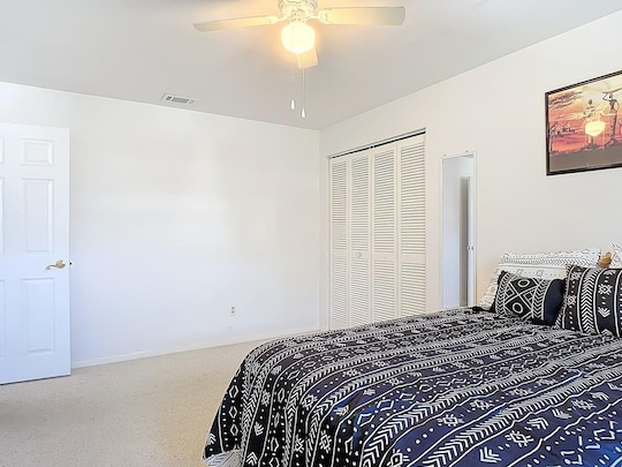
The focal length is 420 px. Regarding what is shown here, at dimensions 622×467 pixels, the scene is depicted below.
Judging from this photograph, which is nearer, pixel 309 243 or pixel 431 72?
pixel 431 72

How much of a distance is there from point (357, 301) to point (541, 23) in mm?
3137

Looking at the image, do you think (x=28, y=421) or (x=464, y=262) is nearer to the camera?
(x=28, y=421)

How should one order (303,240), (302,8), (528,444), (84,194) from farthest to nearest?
1. (303,240)
2. (84,194)
3. (302,8)
4. (528,444)

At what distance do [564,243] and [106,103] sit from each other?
4096 mm

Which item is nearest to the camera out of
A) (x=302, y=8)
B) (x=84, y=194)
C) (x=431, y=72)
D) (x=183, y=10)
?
(x=302, y=8)

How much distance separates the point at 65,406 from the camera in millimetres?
2991

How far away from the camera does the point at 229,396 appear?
1.96m

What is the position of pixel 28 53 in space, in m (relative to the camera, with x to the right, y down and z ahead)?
(-2.03, -1.29, 3.07)

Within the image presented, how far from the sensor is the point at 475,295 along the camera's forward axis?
3317 millimetres

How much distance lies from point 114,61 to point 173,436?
267 centimetres

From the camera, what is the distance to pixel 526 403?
1196 millimetres

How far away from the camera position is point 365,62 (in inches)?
125

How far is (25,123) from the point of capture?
3.77 meters

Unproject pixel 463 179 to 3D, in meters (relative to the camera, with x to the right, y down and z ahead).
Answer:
(1.32, -0.47, 3.57)

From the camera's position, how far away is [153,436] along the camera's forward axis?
99.7 inches

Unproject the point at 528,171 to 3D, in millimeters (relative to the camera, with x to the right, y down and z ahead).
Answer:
(1531, -438, 2905)

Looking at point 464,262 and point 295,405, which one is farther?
point 464,262

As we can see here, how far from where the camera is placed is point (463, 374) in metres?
1.45

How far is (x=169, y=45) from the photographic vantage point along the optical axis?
2.91 m

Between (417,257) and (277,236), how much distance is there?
1.81m

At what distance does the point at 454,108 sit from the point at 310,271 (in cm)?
266

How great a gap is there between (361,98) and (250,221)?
185cm
